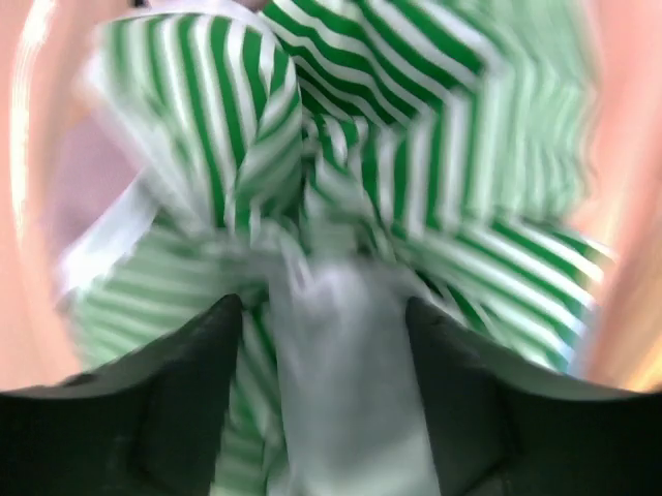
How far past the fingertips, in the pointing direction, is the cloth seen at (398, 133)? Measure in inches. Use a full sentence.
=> Looking down the gripper's axis, the fingertips are behind the cloth seen at (398, 133) by 1.1 inches.
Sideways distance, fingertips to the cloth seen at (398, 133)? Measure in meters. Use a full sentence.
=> In the left-right direction, the cloth seen at (398, 133) is displaced from the claw by 0.022 meters to the right.
